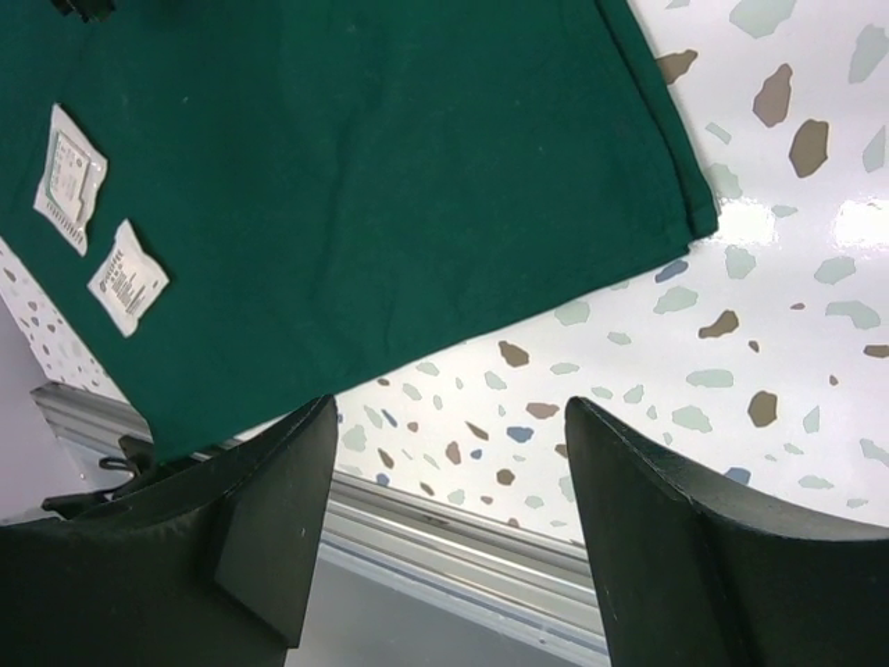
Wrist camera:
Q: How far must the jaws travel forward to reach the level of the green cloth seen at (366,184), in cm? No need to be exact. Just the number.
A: 18
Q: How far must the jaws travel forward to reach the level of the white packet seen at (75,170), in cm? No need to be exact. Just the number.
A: 29
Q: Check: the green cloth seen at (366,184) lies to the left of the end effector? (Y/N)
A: Y
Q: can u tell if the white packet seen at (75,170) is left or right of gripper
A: left
